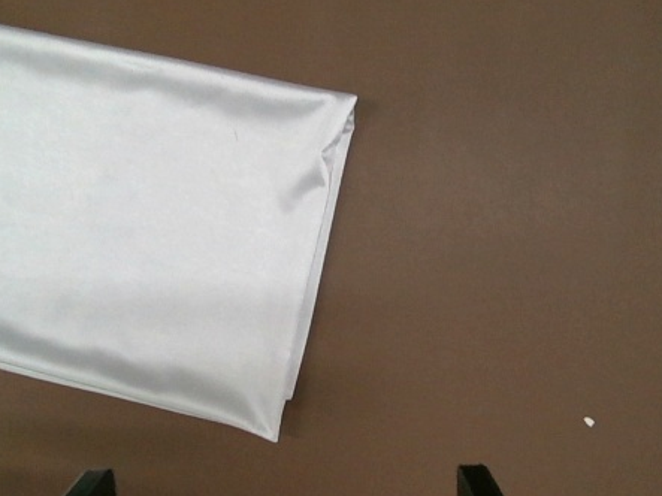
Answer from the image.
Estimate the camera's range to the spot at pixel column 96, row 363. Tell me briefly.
The range from the camera to the spot at pixel column 96, row 363 is 0.585 m.

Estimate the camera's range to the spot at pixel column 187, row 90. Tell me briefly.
The range from the camera to the spot at pixel column 187, row 90 is 0.579 m.

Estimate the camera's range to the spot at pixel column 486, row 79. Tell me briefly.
The range from the camera to the spot at pixel column 486, row 79 is 0.563 m.

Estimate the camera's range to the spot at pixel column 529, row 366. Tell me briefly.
The range from the camera to the spot at pixel column 529, row 366 is 0.563 m.

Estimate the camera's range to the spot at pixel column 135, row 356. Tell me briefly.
The range from the camera to the spot at pixel column 135, row 356 is 0.582 m.

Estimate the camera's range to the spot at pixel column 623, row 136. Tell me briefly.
The range from the camera to the spot at pixel column 623, row 136 is 0.554 m.

